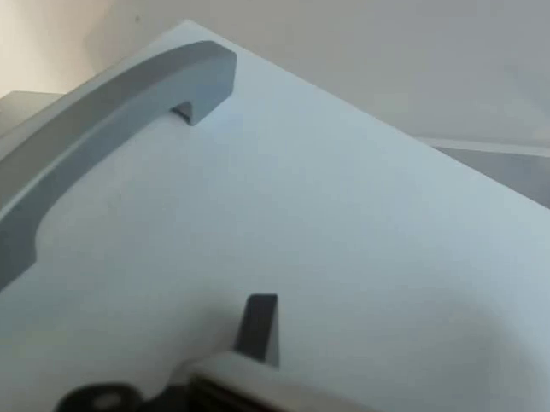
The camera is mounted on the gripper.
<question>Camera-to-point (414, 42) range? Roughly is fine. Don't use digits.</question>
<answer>Sixteen inches.</answer>
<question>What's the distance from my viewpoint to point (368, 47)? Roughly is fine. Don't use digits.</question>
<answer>Sixteen inches.</answer>
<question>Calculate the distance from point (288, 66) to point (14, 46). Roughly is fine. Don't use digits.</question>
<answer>Eleven inches.</answer>
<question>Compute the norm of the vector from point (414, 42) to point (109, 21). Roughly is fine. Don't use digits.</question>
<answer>Ten inches.</answer>
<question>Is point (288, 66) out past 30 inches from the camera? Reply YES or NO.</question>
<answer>NO.</answer>
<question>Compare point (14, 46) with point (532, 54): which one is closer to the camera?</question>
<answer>Point (532, 54).</answer>
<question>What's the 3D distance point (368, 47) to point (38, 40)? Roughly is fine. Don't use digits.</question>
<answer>Twelve inches.</answer>
